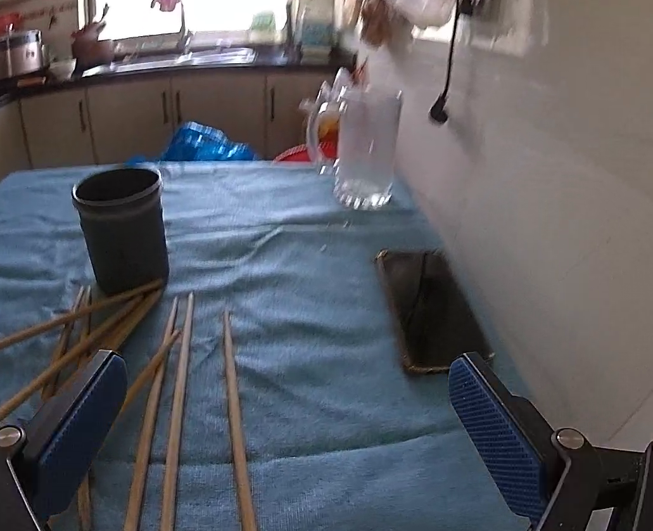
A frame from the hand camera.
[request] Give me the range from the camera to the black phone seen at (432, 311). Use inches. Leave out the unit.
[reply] 13.2
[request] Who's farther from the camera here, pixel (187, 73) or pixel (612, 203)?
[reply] pixel (187, 73)
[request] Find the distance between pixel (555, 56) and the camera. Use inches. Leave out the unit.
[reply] 14.1
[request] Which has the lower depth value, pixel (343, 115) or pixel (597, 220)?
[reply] pixel (597, 220)
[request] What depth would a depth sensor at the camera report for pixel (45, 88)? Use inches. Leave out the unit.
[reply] 45.6
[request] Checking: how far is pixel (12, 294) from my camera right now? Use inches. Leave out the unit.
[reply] 11.7
